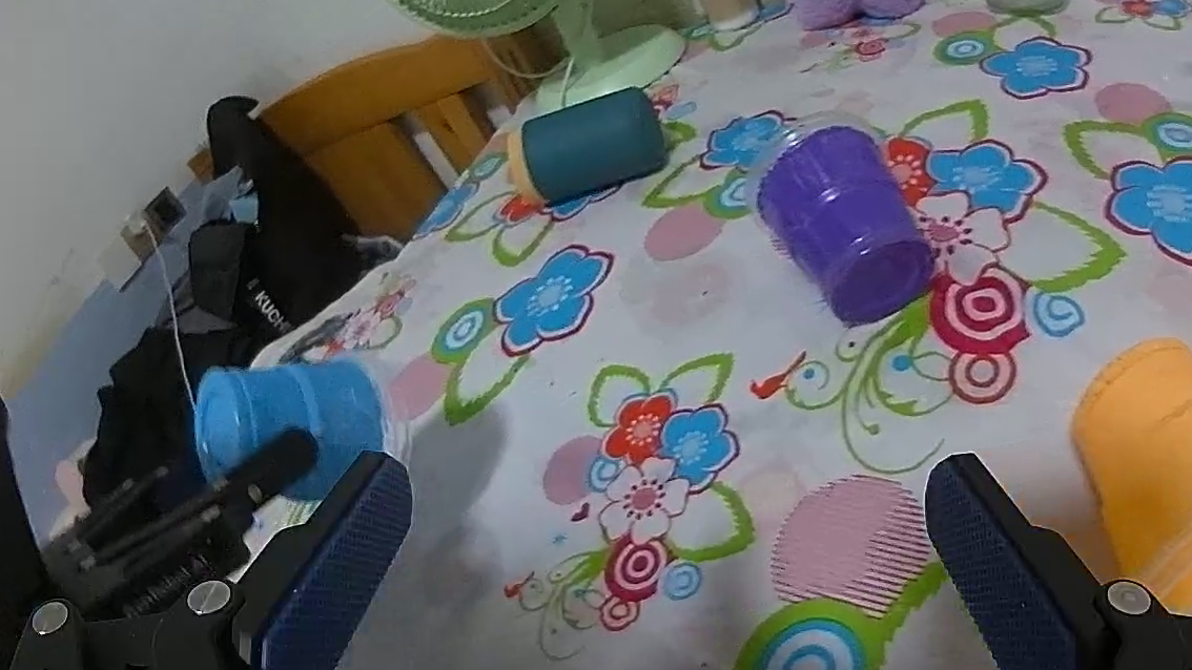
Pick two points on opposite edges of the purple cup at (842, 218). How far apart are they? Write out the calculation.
Physical size ≈ 5.8 cm
Edges: (785, 247), (899, 190)
Size in pixels = √((899 - 785)² + (247 - 190)²) = 127 px
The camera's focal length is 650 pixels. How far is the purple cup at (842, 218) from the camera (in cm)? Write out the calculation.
Distance from the camera = focal length × physical size / size in pixels = 650 × 5.8 / 127 = 29.7 cm
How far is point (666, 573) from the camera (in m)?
0.236
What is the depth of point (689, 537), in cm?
24.4
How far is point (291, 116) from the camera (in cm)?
94.7
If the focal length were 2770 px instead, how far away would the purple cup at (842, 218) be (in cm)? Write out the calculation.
Distance from the camera = focal length × physical size / size in pixels = 2770 × 5.8 / 127 = 126.5 cm
